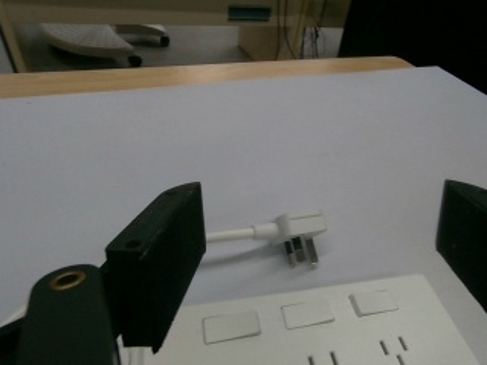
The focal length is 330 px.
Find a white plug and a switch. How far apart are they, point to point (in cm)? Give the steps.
White plug: at (290, 231), depth ≈ 22.5 cm
Switch: at (228, 327), depth ≈ 17.5 cm
Gap in the image plane ≈ 5.5 cm
Depth gap = 22.5 - 17.5 = 5.0 cm
Distance = sqrt(gap in the image plane^2 + depth gap^2) = sqrt(5.5^2 + 5.0^2) = 7.4 cm
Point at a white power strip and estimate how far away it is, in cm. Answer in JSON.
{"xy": [374, 323], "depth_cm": 19.5}
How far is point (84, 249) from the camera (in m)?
0.222
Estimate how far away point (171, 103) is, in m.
0.377
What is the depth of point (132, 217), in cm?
24.9
